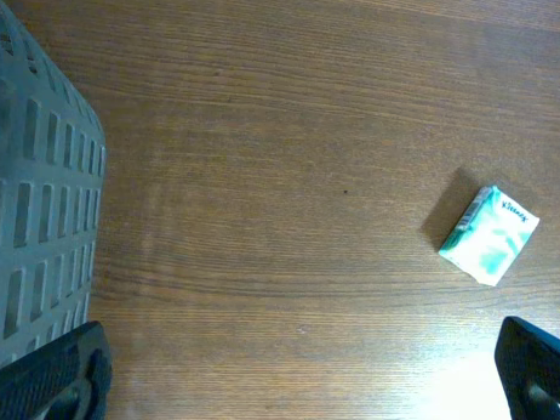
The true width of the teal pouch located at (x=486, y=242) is 5.6 centimetres.
